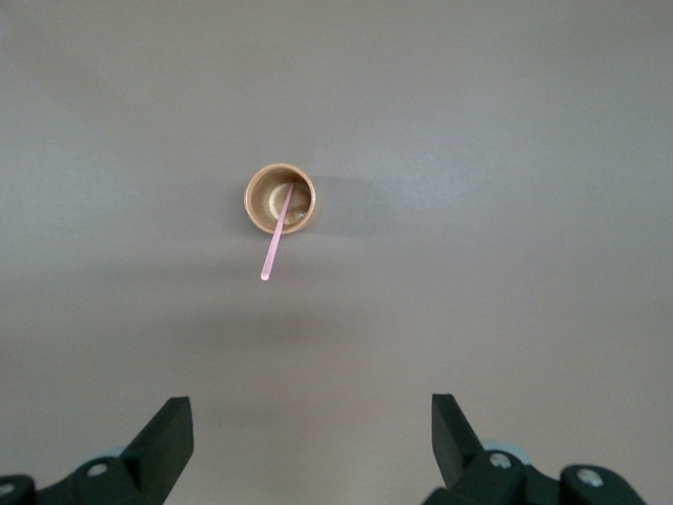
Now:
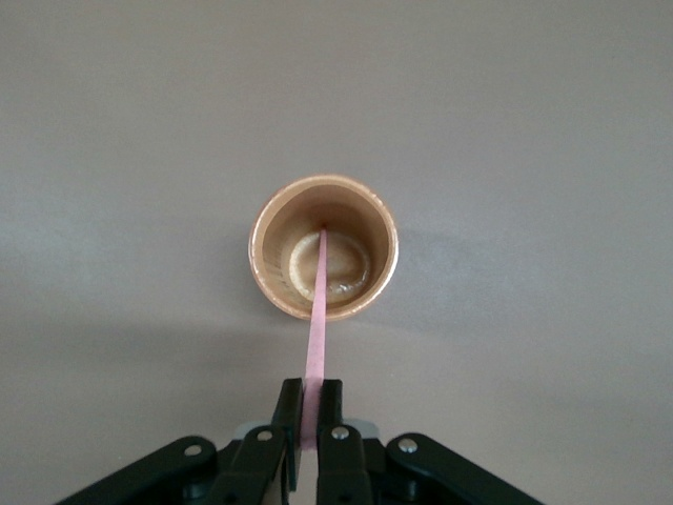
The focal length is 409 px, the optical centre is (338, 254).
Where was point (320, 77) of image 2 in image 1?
[275, 82]
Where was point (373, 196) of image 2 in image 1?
[305, 175]
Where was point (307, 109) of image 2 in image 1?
[270, 105]
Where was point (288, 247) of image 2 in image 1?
[267, 195]
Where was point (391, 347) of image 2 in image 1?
[332, 246]
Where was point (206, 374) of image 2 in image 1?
[229, 269]
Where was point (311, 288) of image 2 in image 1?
[283, 217]
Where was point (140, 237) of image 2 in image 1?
[179, 195]
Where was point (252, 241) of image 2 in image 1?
[245, 199]
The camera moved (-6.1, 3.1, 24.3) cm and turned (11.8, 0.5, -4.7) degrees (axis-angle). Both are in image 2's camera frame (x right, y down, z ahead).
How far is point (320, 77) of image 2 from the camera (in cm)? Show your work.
In image 1: (275, 82)
Lens distortion: small
Without the rotation = (275, 82) rotated by (-11.8, -0.5, 4.7) degrees = (285, 170)
Disparity in y = 170 − 77 = 93 px
Pixels from centre = 170 − 254 = -84 px
Depth = (focal length × move down − pixels from centre × move ahead) ÷ disparity = (409 × 3.1 − (-84) × 24.3) ÷ 93 = (1267.9 − (-2041.2)) ÷ 93 = 3309.1 ÷ 93 = 35.6 cm
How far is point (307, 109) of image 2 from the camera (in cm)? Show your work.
In image 1: (270, 105)
Lens distortion: small
Without the rotation = (270, 105) rotated by (-11.8, -0.5, 4.7) degrees = (278, 190)
Disparity in y = 190 − 109 = 81 px
Pixels from centre = 190 − 254 = -64 px
Depth = (focal length × move down − pixels from centre × move ahead) ÷ disparity = (409 × 3.1 − (-64) × 24.3) ÷ 81 = (1267.9 − (-1555.2)) ÷ 81 = 2823.1 ÷ 81 = 34.9 cm
